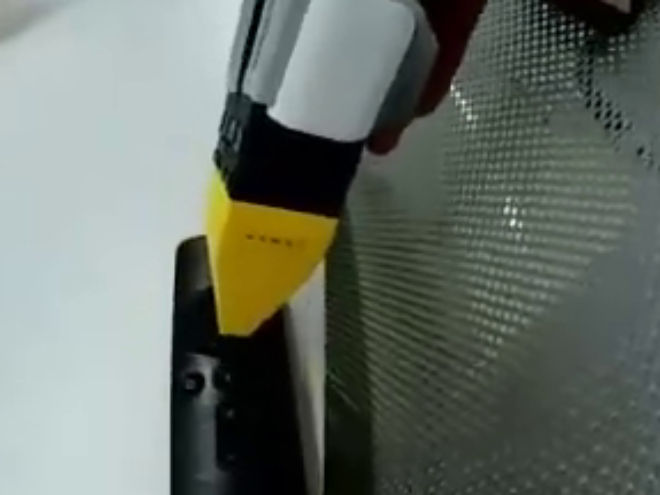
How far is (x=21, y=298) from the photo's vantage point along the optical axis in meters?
0.172

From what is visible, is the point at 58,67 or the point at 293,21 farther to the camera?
the point at 58,67

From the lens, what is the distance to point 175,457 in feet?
0.374

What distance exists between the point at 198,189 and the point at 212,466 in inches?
5.67

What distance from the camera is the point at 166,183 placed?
22.7 cm

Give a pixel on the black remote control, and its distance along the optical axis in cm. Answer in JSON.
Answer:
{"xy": [235, 480], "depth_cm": 10.6}

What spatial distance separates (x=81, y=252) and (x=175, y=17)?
34.3 centimetres

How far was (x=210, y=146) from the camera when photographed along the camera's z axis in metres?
0.251

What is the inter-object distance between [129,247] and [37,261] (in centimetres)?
4.4

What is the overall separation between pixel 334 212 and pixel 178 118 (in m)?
0.201

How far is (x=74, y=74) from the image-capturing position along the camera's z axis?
0.339m

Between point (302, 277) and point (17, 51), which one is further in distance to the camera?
point (17, 51)

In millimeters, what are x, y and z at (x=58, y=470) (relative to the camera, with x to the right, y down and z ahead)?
(-83, 69, 122)

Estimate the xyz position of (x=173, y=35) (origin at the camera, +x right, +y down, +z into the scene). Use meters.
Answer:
(-0.132, -0.194, 0.391)

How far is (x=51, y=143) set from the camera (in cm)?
26.0

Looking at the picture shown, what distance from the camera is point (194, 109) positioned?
0.283 m

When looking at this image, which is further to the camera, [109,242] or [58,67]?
[58,67]

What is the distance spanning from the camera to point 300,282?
0.396ft
